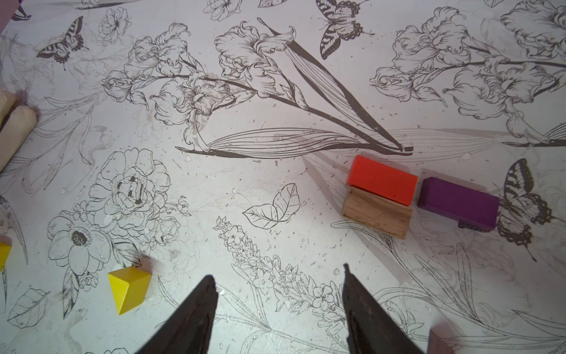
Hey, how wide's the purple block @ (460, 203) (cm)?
That'd be about 3.0 cm.

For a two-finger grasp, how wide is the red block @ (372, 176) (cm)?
I'd say 2.9 cm.

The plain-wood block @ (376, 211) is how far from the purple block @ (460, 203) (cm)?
Straight line: 7.6 cm.

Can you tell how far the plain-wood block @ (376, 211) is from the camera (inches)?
About 7.6 in from the camera.

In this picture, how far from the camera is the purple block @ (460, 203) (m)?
0.186 m from the camera.

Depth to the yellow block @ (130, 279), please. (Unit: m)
The camera is 0.205 m from the yellow block @ (130, 279).

